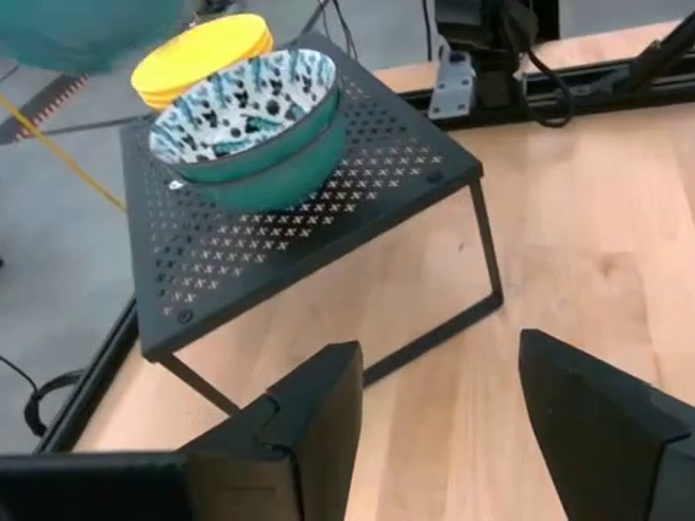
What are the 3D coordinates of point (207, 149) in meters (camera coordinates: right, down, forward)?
(-0.080, -0.064, 0.279)

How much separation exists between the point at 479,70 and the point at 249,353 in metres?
0.401

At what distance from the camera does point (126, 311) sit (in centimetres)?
53.0

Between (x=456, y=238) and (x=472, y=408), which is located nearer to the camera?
(x=472, y=408)

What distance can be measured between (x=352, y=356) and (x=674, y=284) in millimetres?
358

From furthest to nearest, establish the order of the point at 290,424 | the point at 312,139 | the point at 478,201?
the point at 478,201, the point at 312,139, the point at 290,424

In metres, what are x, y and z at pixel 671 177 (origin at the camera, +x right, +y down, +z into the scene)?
(0.302, -0.078, 0.408)

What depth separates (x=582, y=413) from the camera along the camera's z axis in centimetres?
7.3

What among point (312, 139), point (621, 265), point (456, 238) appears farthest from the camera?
point (456, 238)

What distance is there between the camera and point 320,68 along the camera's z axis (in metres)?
0.281

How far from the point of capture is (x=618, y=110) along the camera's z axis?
0.490 m

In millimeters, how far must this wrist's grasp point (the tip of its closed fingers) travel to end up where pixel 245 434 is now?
56

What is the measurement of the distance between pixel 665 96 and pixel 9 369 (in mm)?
2348

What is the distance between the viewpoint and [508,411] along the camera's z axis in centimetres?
32.9

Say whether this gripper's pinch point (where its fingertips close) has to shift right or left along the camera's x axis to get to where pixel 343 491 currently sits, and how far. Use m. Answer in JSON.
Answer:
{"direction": "left", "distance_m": 0.021}

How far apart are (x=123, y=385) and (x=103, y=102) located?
3.797 meters

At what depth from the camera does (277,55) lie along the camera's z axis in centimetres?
29.4

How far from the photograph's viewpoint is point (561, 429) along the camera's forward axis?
3.17 inches

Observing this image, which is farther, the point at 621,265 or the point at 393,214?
the point at 621,265

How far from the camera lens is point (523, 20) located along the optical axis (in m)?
0.467

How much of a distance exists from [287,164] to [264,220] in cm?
7.3

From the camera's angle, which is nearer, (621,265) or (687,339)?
(687,339)

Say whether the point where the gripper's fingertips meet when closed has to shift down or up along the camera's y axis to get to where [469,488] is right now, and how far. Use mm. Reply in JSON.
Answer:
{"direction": "down", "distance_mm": 134}

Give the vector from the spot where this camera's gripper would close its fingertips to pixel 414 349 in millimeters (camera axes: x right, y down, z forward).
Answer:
(36, 55, 283)

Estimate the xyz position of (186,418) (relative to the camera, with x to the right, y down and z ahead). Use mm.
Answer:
(-143, 142, 431)

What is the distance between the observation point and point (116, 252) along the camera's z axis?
2.267 meters

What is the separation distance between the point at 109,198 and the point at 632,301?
2741mm
